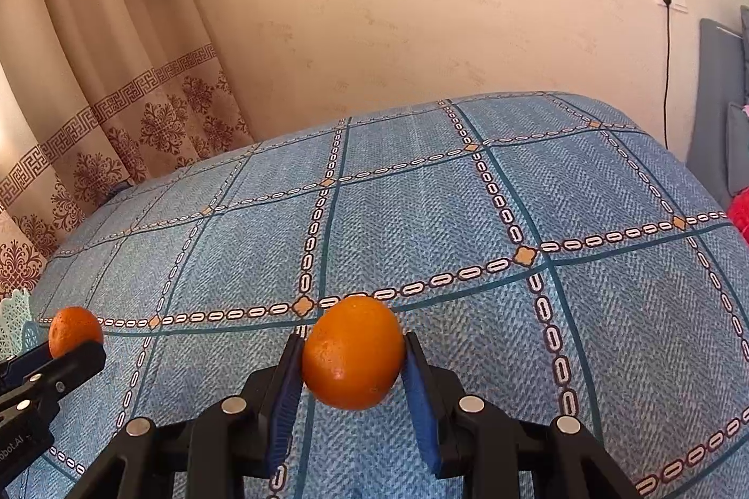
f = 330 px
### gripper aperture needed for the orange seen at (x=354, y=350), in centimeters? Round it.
Somewhere near 3 centimeters.

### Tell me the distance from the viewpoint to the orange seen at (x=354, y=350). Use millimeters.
101 millimeters or so.

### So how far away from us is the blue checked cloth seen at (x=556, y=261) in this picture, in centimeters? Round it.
Somewhere near 15 centimeters.

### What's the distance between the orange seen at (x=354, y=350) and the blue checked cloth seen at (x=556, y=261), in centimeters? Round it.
Somewhere around 12 centimeters.

